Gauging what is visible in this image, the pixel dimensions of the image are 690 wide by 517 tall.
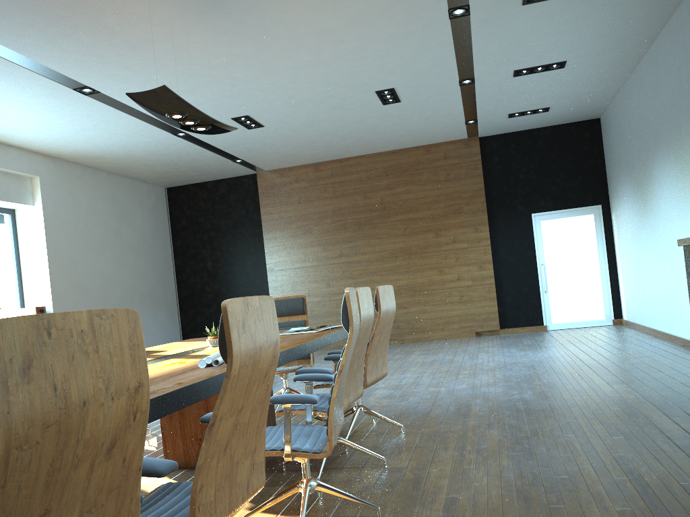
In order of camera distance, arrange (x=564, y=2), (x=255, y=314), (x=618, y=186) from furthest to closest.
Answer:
1. (x=618, y=186)
2. (x=564, y=2)
3. (x=255, y=314)

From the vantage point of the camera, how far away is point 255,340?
6.41 ft

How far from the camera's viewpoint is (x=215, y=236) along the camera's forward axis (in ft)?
40.9

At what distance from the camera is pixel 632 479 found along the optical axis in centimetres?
303

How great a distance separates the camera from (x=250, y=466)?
2133 mm

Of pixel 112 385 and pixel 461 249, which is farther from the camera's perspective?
pixel 461 249

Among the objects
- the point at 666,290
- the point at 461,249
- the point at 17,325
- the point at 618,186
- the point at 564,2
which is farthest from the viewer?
the point at 461,249

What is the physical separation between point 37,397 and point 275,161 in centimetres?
1070

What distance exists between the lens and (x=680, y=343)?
7362mm

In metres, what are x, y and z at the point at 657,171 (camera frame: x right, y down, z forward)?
(4.00, -1.47, 7.65)

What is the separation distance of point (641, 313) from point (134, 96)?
817 centimetres

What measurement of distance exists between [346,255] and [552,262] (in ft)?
12.6

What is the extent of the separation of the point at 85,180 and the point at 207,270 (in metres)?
3.18

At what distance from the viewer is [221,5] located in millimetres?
5213

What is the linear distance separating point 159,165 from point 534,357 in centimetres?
721

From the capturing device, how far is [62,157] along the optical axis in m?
9.48

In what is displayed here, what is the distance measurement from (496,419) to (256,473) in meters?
2.87

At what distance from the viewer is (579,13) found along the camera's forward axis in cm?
619

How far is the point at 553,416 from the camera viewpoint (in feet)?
14.8

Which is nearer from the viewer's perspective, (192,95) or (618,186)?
(192,95)

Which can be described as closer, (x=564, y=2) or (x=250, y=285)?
(x=564, y=2)

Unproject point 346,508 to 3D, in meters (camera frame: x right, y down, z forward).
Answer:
(0.01, 1.14, 3.05)

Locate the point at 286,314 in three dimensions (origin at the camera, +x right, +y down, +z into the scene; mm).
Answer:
(-618, 293, 6252)
